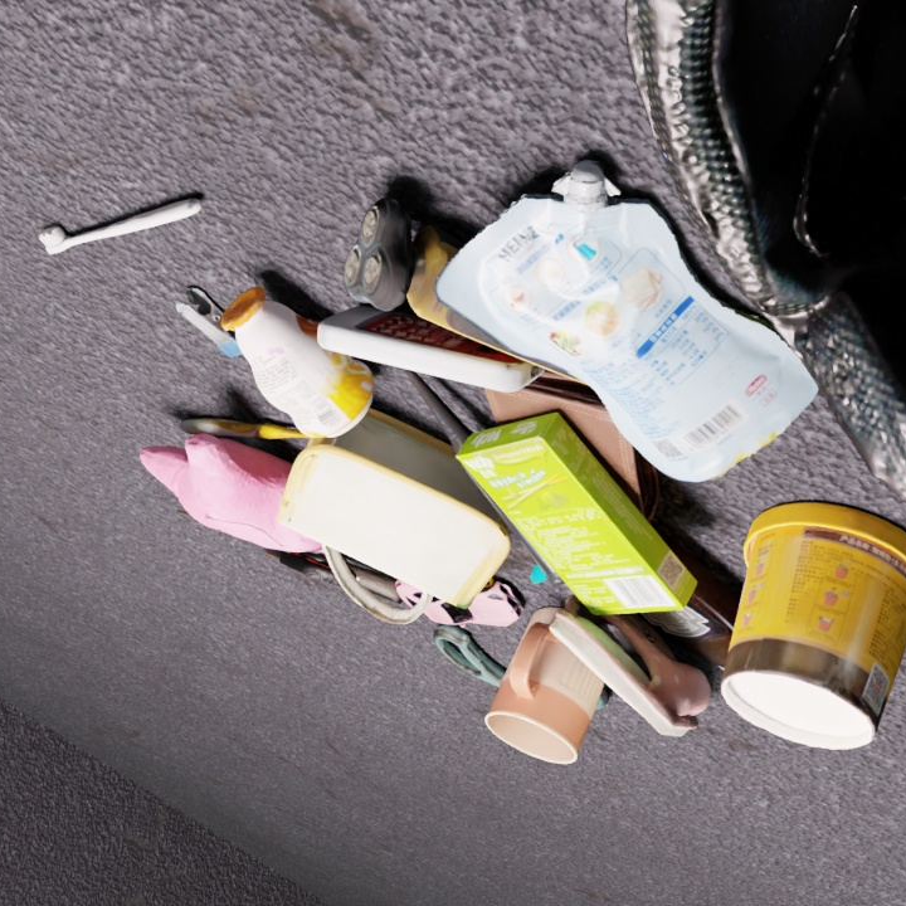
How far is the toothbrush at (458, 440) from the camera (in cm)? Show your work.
Edges: (419, 375), (545, 567)
Physical size across the view ≈ 15.4 cm
Size in the image = √((545 − 419)² + (567 − 375)²) = 230 px
Focal length ≈ 1150 px
Depth = focal length × physical size / size in the image = 1150 × 15.4 / 230 = 77.0 cm
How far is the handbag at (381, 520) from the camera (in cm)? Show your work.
Edges: (299, 453), (507, 557)
Physical size across the view ≈ 17.5 cm
Size in the image = √((507 − 299)² + (557 − 453)²) = 233 px
Depth = focal length × physical size / size in the image = 1150 × 17.5 / 233 = 86.4 cm
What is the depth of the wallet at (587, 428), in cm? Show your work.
Edges: (485, 390), (658, 499)
Physical size across the view ≈ 13.0 cm
Size in the image = √((658 − 485)² + (499 − 390)²) = 204 px
Depth = focal length × physical size / size in the image = 1150 × 13.0 / 204 = 73.3 cm
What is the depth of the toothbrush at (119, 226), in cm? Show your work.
Edges: (40, 242), (202, 208)
Physical size across the view ≈ 10.8 cm
Size in the image = √((202 − 40)² + (242 − 208)²) = 166 px
Depth = focal length × physical size / size in the image = 1150 × 10.8 / 166 = 74.8 cm
